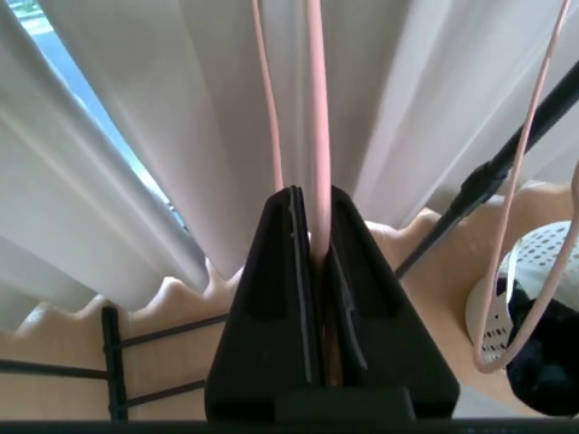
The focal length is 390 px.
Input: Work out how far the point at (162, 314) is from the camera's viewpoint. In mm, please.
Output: 1172 millimeters
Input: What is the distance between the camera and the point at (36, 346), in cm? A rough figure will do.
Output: 112 centimeters
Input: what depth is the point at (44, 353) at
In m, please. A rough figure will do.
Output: 1.11 meters
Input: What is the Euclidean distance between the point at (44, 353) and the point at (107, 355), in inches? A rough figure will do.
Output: 8 inches
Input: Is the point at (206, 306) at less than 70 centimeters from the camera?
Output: no
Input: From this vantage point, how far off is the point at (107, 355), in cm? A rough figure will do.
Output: 110 centimeters
